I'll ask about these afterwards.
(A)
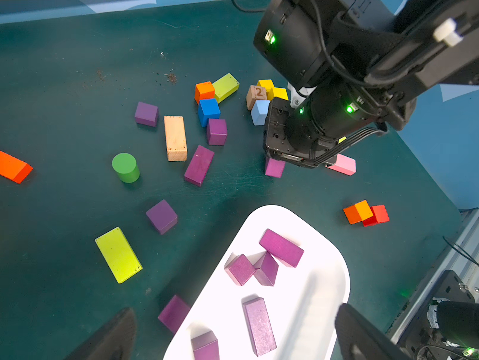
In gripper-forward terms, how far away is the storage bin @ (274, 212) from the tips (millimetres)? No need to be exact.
Around 173 mm
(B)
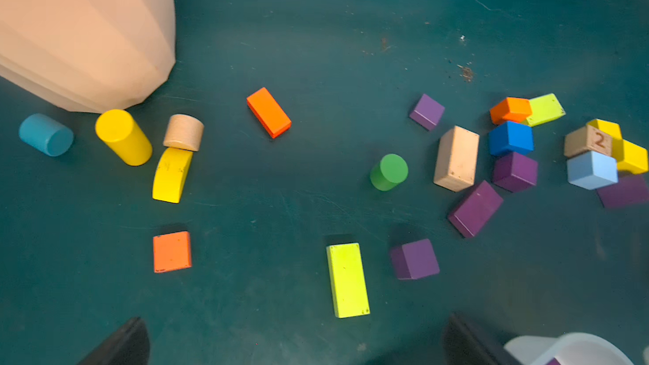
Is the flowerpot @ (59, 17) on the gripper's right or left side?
Left
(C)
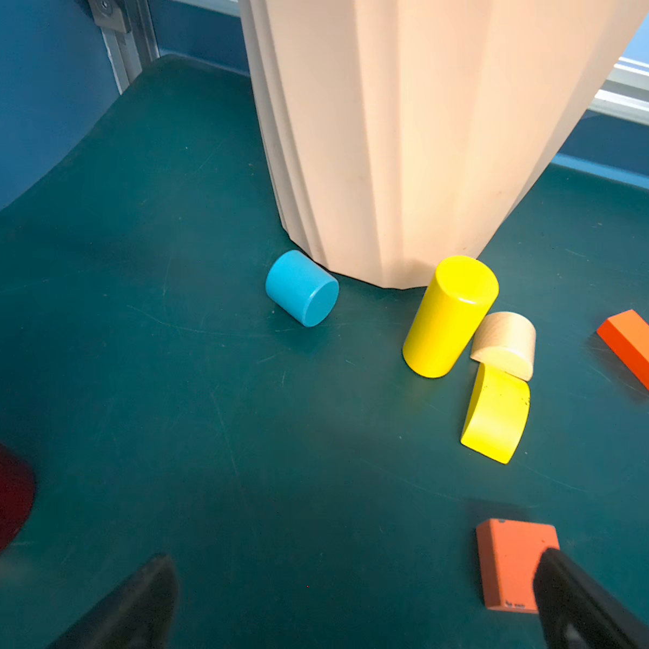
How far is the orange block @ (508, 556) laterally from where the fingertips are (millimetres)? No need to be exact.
60 mm to the right
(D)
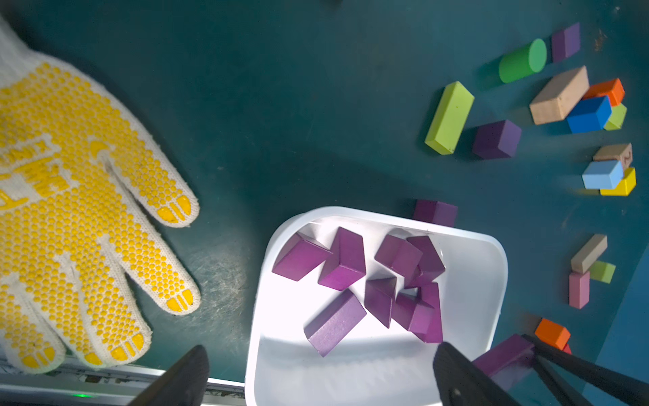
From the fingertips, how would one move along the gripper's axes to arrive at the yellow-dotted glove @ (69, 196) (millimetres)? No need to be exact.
162 mm to the left / 34 mm up / 76 mm forward
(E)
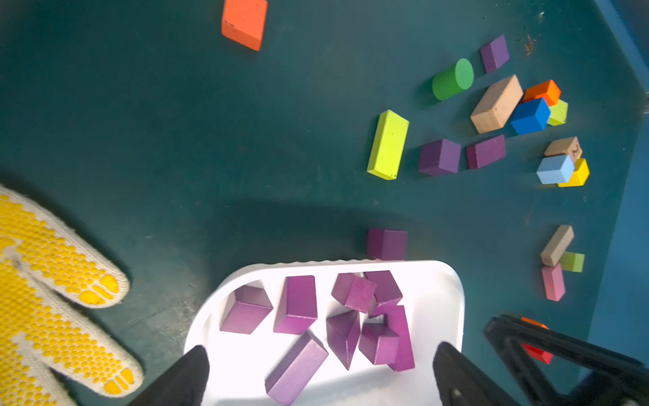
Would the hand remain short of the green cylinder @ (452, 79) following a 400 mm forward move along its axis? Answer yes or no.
No
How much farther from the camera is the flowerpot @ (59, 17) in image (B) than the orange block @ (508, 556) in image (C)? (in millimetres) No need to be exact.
44 mm
